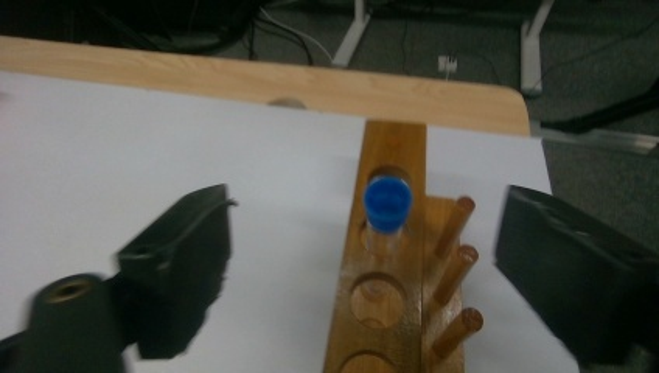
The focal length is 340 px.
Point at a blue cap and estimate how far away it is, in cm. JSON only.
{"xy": [387, 195], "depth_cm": 11.7}
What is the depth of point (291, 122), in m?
0.326
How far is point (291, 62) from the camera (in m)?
1.486
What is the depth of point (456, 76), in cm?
133.9
